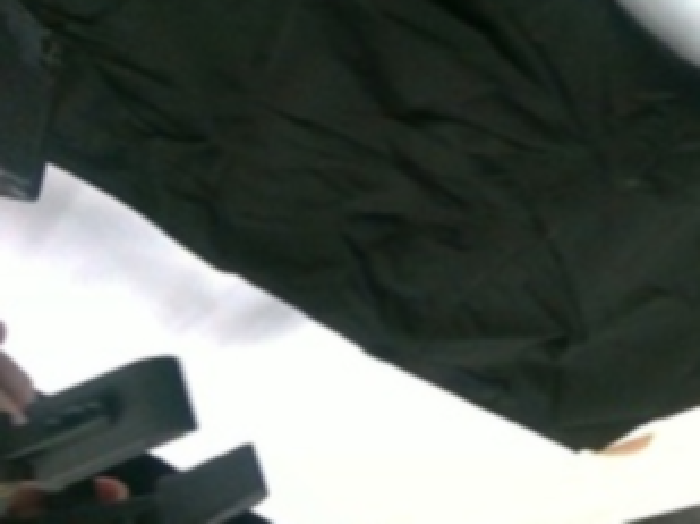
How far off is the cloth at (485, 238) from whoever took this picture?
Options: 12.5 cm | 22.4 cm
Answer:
22.4 cm
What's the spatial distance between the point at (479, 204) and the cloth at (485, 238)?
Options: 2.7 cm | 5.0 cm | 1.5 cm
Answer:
1.5 cm
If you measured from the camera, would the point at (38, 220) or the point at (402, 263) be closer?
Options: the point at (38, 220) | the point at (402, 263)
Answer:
the point at (402, 263)
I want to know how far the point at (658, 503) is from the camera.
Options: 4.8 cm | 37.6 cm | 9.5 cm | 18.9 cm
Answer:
37.6 cm
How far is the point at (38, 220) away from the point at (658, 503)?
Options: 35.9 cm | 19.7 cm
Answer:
35.9 cm
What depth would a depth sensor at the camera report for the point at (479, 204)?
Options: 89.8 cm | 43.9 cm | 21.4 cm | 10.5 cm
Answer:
21.4 cm
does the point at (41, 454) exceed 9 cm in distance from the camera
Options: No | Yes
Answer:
Yes
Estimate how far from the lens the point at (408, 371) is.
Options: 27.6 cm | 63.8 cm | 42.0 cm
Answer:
27.6 cm
